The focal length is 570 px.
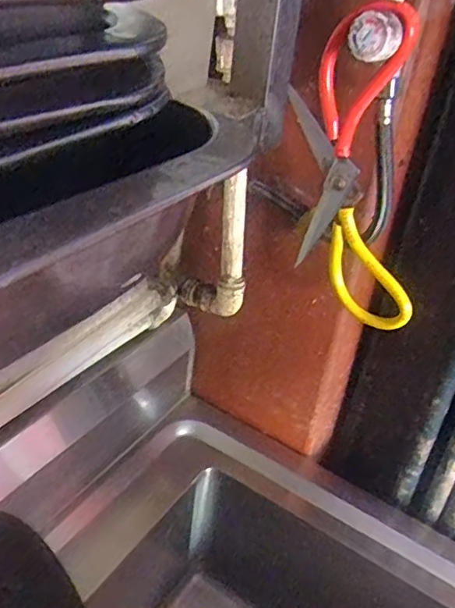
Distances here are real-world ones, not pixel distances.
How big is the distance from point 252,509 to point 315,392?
154 millimetres

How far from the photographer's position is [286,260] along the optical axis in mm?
582

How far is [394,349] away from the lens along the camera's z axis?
0.66 metres

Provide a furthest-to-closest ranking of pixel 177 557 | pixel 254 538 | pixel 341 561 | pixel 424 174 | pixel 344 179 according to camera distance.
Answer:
pixel 177 557, pixel 254 538, pixel 341 561, pixel 424 174, pixel 344 179

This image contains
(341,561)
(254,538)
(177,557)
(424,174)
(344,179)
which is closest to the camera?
(344,179)

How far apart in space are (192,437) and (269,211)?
29.3cm

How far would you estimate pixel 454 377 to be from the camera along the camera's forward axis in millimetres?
573

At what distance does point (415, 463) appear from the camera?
63.8cm

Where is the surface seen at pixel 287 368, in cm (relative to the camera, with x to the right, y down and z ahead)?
(6.8, 7.2, 64.1)

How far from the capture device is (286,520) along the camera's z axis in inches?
24.93

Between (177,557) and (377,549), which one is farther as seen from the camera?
(177,557)

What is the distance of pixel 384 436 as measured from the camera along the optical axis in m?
0.68

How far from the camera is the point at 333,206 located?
46.7 centimetres

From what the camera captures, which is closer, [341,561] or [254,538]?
[341,561]

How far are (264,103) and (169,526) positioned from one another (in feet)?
2.00

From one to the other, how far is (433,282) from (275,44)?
1.204ft

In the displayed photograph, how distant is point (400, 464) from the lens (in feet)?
2.16

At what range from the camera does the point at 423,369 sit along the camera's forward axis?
61.7cm

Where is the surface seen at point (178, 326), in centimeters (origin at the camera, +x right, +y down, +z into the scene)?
(-5.6, 2.6, 66.2)

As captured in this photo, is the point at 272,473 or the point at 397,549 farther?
the point at 272,473

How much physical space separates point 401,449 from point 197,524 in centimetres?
26.2

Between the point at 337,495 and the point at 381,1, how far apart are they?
488 millimetres

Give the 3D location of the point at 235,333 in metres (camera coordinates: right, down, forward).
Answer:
(0.009, 0.034, 0.656)
